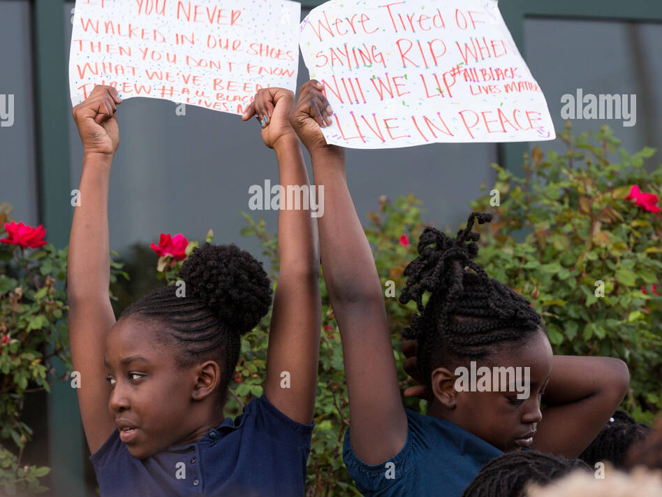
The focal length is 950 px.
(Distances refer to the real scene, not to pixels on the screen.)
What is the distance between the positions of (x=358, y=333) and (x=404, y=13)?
910 mm

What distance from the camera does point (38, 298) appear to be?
3033mm

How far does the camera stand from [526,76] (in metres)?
2.53

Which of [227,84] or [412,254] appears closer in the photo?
[227,84]

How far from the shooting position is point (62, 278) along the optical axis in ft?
10.4

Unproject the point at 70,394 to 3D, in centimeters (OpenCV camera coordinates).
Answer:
(-91, 51, 332)

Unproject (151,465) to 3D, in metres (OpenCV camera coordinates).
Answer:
(-0.39, 0.47, 2.07)

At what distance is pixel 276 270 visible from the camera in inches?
135

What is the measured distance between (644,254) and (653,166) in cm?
111

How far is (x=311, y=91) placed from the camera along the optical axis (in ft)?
7.50

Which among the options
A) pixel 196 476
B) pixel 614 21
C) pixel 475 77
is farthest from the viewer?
pixel 614 21

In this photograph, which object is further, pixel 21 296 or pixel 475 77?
pixel 21 296

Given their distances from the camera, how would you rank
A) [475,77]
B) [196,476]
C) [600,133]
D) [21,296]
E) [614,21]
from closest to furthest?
[196,476], [475,77], [21,296], [600,133], [614,21]

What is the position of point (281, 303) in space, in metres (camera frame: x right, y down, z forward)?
(-0.11, 0.12, 2.18)

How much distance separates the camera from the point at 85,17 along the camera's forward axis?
7.74ft

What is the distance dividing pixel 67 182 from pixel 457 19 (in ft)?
5.36

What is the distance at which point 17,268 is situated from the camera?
3.28m

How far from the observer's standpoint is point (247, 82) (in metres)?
2.40

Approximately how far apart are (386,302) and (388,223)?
1.21 feet

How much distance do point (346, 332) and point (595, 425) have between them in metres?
0.68

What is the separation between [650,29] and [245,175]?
1978 millimetres

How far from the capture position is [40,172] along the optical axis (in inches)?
136

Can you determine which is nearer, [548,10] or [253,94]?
[253,94]
